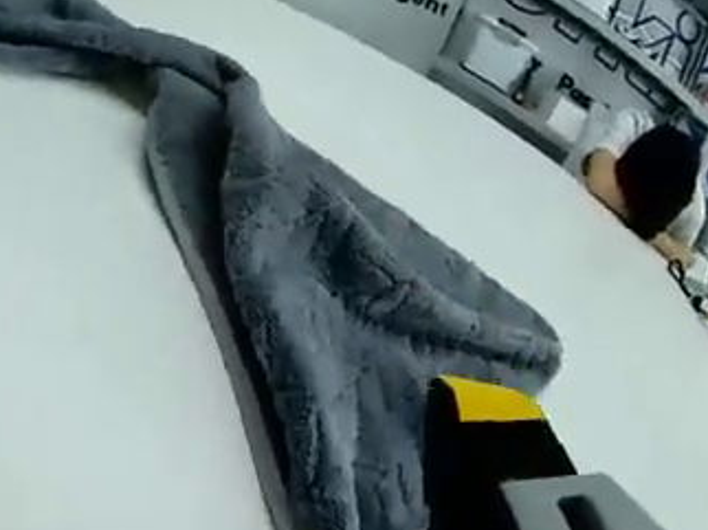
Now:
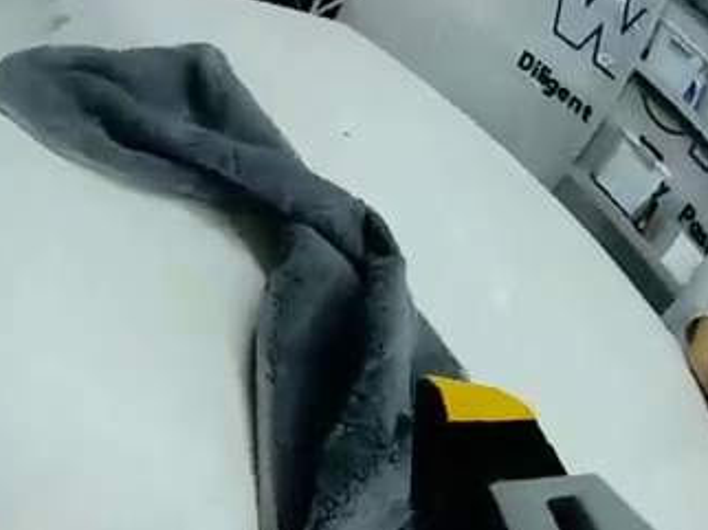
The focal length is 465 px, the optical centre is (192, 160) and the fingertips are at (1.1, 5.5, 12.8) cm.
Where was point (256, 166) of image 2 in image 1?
[118, 38]
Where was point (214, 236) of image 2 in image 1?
[96, 98]
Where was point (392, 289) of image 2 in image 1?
[248, 95]
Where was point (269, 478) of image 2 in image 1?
[187, 235]
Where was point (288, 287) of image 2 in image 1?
[160, 106]
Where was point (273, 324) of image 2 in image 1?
[157, 134]
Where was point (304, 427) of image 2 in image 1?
[205, 193]
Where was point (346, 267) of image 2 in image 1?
[207, 93]
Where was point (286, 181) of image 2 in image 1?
[146, 44]
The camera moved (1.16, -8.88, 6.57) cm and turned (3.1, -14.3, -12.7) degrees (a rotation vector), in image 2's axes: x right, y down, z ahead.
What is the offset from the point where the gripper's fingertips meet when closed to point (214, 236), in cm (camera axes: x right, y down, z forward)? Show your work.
In image 1: (96, 98)
Lens distortion: small
Corrected for the turn = (96, 98) rotated by (-3.1, 14.3, 12.7) degrees = (226, 118)
Shift in y = 118 − 236 = -118 px
Pixels from centre = 118 − 160 = -42 px
Depth = (focal length × move down − pixels from centre × move ahead) / shift = (465 × (-8.88) − (-42) × 6.57) / (-118) = (-4129.2 − (-275.94)) / (-118) = -3853.26 / (-118) = 32.7 cm
Right of the camera = (x − centre x) × depth / focal length = (214 − 192) × 32.7 / 465 = 1.5 cm
Down from the camera = (y − centre y) × depth / focal length = (236 − 160) × 32.7 / 465 = 5.3 cm
From the fingertips = (right, down, depth) − fingertips = (1.5, 5.3, 32.7) − (1.1, 5.5, 12.8) = (0.4, -0.2, 19.9) cm
Between the fingers? no
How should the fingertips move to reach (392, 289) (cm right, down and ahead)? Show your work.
In image 1: (248, 95)
Lens distortion: too large to triangulate
Depth ≈ 25.5 cm
Right of the camera ≈ 12.1 cm
Down from the camera ≈ 7.8 cm
From the fingertips = (right, down, depth) − fingertips = (12.1, 7.8, 25.5) − (1.1, 5.5, 12.8) = (11.0, 2.3, 12.7) cm
Between the fingers? no
